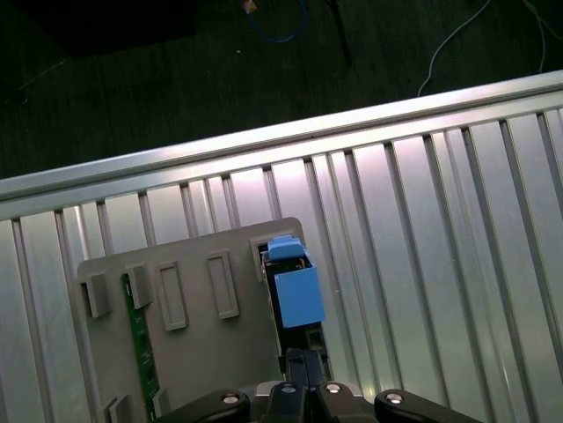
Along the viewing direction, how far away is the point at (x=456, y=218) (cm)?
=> 33.4 cm
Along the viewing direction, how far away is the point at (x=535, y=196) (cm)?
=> 33.7 cm
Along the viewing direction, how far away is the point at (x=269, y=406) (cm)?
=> 9.6 cm
